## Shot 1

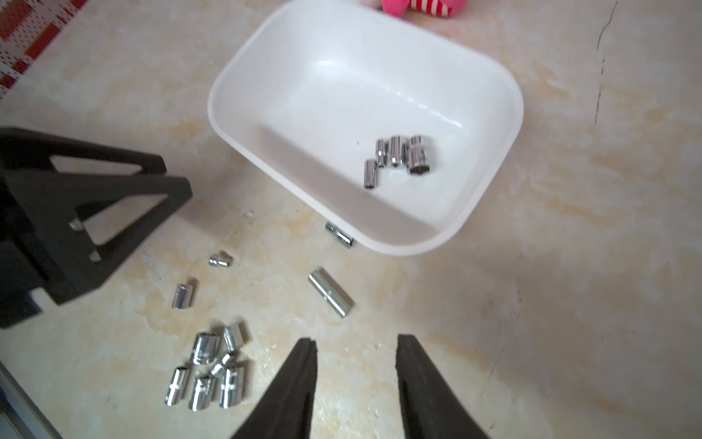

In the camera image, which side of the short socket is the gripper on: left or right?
Right
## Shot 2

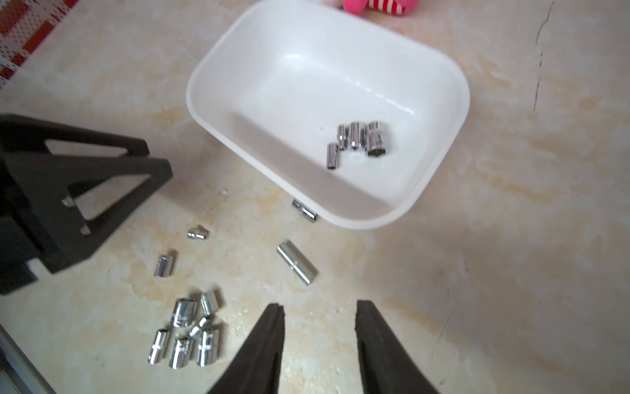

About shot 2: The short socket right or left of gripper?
Left
